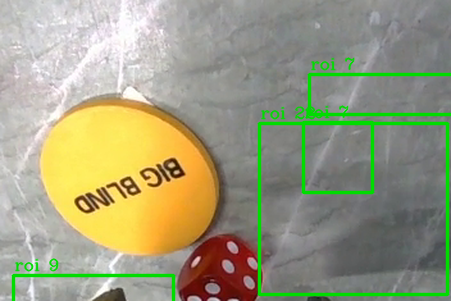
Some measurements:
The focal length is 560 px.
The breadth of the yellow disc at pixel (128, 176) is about 4.8 centimeters.
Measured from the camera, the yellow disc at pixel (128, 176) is 14.5 centimeters away.
